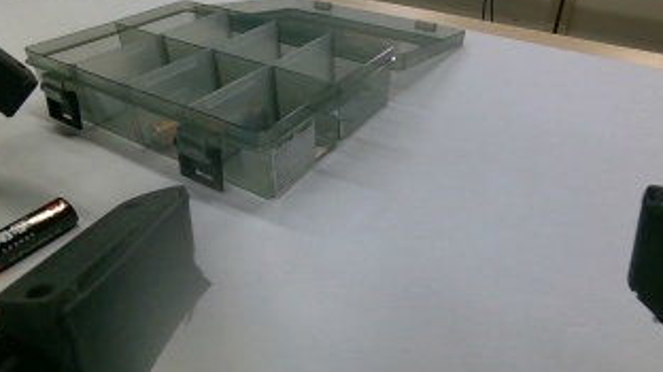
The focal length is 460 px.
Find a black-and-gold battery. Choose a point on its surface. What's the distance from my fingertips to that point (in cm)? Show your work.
Where the fingertips would meet: at (407, 198), depth ~ 11.2 cm
Black-and-gold battery: at (1, 249), depth ~ 18.8 cm
Forward = object depth - fingertip depth = 18.8 - 11.2 = 7.6 cm
Right of the fingertips ~ -16.1 cm
Down from the fingertips ~ 2.6 cm
Straight-line distance = sqrt(forward**2 + right**2 + down**2) = sqrt(7.6**2 + (-16.1)**2 + 2.6**2) = 18.0 cm
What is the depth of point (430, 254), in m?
0.20
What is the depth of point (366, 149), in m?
0.27
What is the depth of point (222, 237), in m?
0.21
